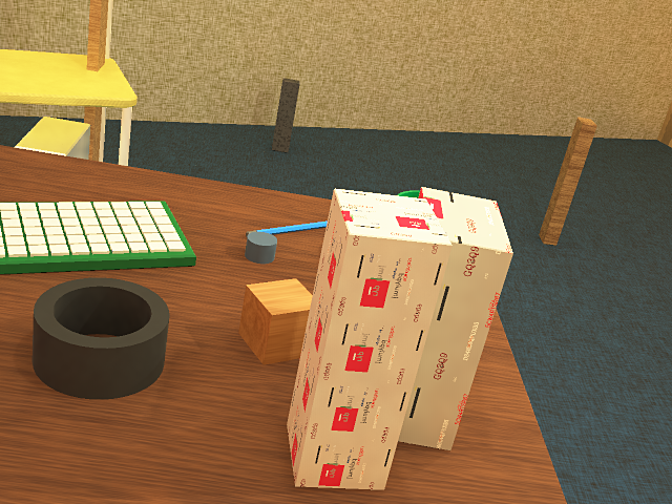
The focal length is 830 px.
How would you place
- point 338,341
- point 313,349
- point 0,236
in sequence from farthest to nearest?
point 0,236 > point 313,349 > point 338,341

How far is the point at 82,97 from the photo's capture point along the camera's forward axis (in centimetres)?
232.8

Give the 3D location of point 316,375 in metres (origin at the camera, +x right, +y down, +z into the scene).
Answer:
(-0.013, 0.083, 0.561)

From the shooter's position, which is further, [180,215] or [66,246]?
[180,215]

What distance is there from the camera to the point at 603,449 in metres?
2.090

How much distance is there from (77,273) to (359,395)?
361 mm

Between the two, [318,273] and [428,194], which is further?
[428,194]

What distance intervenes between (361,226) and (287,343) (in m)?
0.235

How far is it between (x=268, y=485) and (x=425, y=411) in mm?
137

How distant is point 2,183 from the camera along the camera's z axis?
941 mm

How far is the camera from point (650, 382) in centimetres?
242.1

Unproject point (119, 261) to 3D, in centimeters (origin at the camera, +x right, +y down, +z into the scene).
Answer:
(-21.2, 1.0, 81.4)

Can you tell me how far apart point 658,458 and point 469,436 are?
5.323 feet

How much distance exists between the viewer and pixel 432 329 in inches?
24.25

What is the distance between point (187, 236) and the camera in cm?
90.9

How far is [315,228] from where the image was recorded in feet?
3.227

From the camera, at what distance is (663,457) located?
6.920 ft
